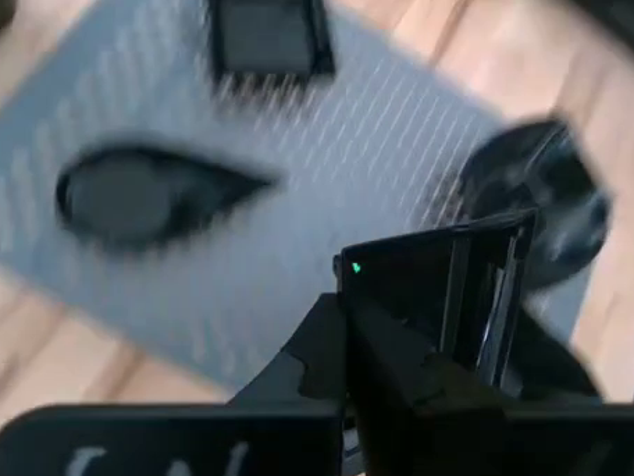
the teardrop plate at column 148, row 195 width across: 1.7 inches
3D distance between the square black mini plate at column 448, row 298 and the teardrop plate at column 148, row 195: 5.5 inches
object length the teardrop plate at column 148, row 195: 3.4 inches
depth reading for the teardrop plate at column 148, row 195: 7.9 inches
